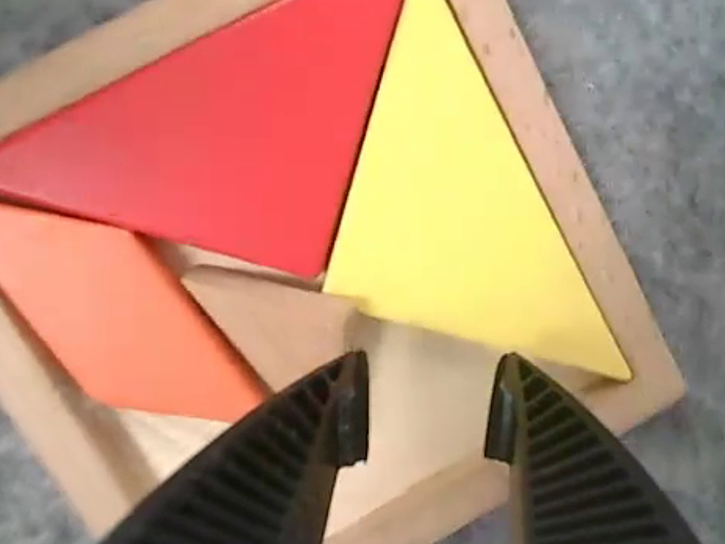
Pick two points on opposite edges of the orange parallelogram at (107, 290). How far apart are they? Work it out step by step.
True size ≈ 2.8 cm
Edges: (42, 343), (157, 250)
Apparent size = √((157 - 42)² + (343 - 250)²) = 148 px
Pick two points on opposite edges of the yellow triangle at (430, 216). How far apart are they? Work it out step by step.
True size ≈ 4.5 cm
Edges: (329, 267), (527, 168)
Apparent size = √((527 - 329)² + (267 - 168)²) = 221 px
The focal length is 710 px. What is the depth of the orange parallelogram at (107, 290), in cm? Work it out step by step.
Depth = focal length · true size / apparent size = 710 · 2.8 / 148 = 13.4 cm
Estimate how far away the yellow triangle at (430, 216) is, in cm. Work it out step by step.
Depth = focal length · true size / apparent size = 710 · 4.5 / 221 = 14.5 cm
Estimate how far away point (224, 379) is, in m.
0.141
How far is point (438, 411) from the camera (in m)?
0.156
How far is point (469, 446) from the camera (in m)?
0.157
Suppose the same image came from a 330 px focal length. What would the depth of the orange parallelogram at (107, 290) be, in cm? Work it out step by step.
Depth = focal length · true size / apparent size = 330 · 2.8 / 148 = 6.2 cm
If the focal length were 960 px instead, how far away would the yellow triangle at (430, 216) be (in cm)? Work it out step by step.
Depth = focal length · true size / apparent size = 960 · 4.5 / 221 = 19.5 cm
